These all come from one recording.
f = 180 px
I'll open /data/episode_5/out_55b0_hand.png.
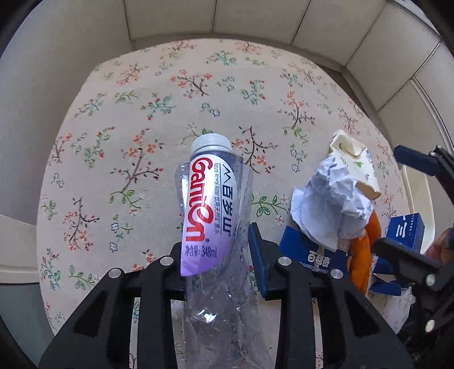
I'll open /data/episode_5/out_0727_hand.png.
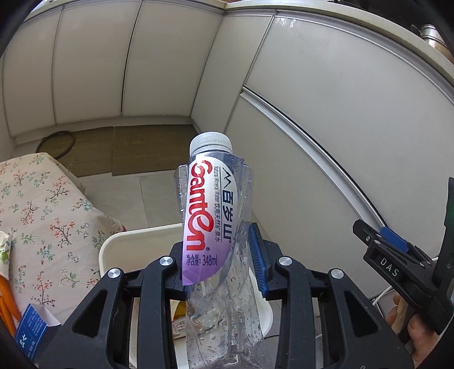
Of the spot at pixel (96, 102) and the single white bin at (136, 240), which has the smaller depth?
the single white bin at (136, 240)
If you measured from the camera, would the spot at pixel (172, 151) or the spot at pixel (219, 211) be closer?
the spot at pixel (219, 211)
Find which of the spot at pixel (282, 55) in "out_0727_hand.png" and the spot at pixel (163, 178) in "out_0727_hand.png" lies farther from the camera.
the spot at pixel (163, 178) in "out_0727_hand.png"
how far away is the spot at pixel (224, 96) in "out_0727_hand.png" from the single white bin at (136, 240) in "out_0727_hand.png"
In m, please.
0.620 m
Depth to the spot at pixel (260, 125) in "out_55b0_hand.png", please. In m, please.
0.189 m
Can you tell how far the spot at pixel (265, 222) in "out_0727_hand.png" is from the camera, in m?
0.539 m
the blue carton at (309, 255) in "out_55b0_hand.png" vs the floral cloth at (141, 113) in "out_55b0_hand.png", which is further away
the floral cloth
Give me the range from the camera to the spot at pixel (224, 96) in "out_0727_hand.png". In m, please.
0.647 m
